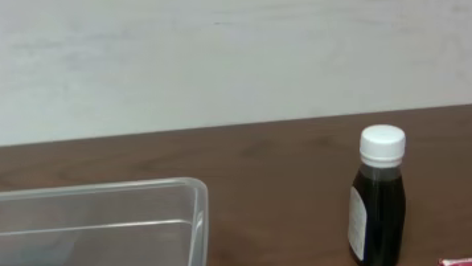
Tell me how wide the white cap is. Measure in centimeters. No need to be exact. 3 cm.
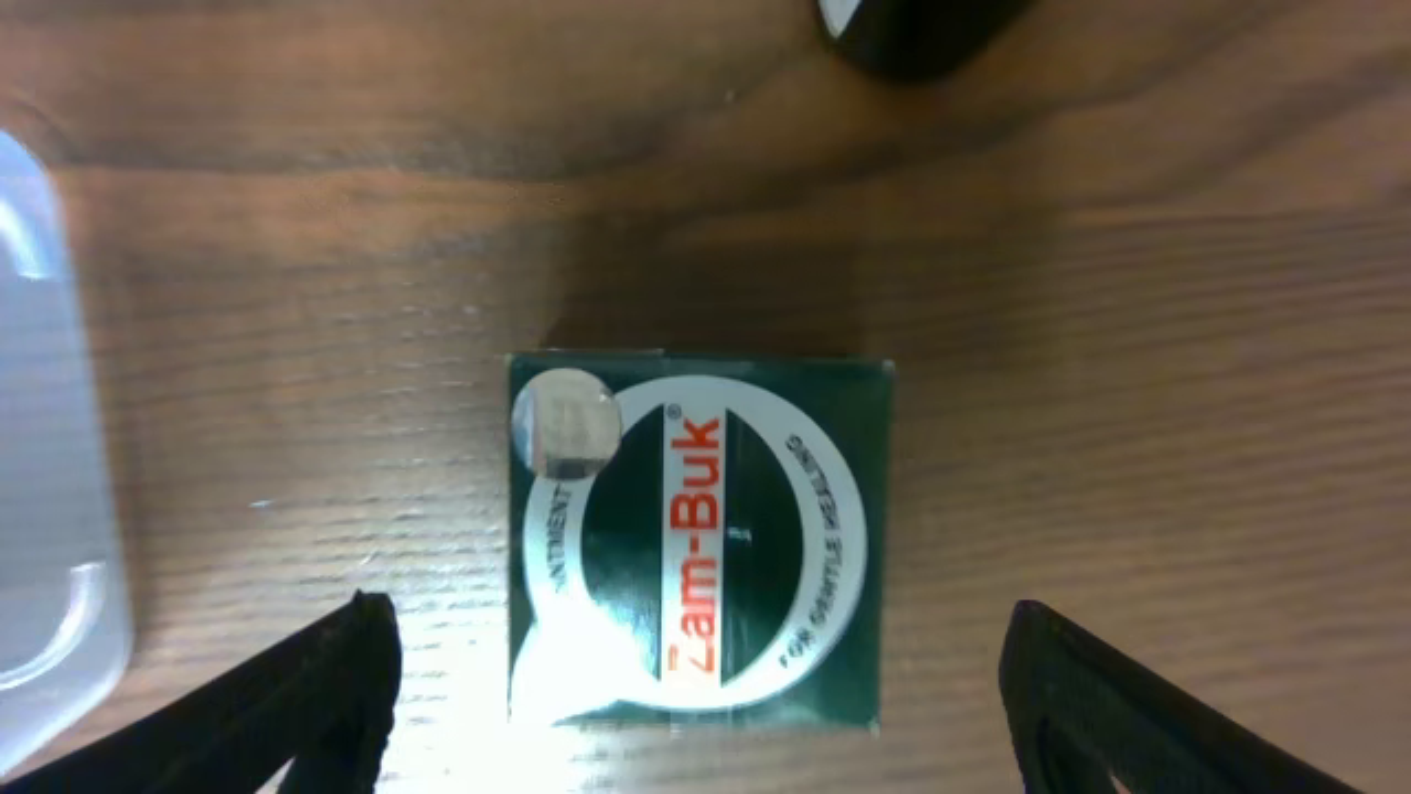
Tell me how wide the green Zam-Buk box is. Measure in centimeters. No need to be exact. 6 cm.
